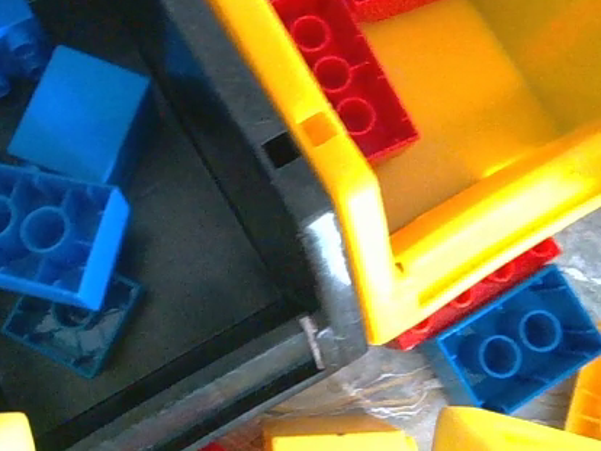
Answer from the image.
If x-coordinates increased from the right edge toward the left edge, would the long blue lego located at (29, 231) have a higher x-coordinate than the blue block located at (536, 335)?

Yes.

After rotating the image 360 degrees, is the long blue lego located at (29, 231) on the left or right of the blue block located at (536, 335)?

Left.

